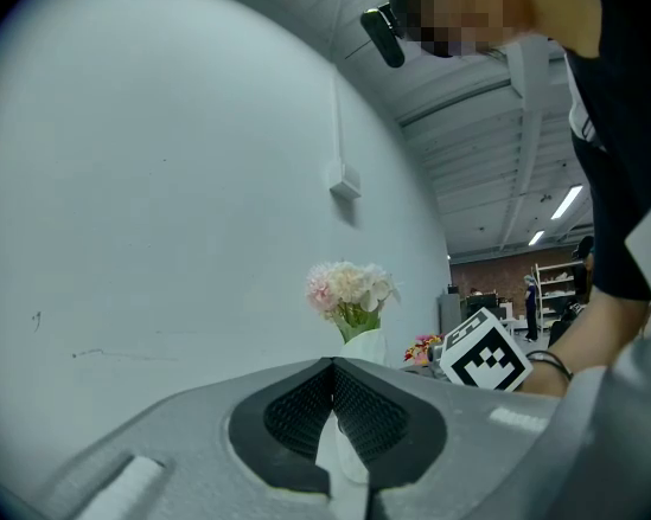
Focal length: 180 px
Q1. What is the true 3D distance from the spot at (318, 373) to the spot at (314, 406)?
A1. Best guess: 2 cm.

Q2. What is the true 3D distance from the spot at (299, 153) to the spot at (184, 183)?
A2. Best guess: 27 cm.

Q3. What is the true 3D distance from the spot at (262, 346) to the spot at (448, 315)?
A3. Best guess: 112 cm.

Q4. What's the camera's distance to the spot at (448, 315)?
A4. Close to 94 cm.

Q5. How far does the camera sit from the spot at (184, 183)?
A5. Close to 22 cm.

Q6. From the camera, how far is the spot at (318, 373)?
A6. That's 9 cm.

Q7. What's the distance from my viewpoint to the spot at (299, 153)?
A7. The spot at (299, 153) sits about 40 cm away.

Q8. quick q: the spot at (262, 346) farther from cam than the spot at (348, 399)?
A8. yes

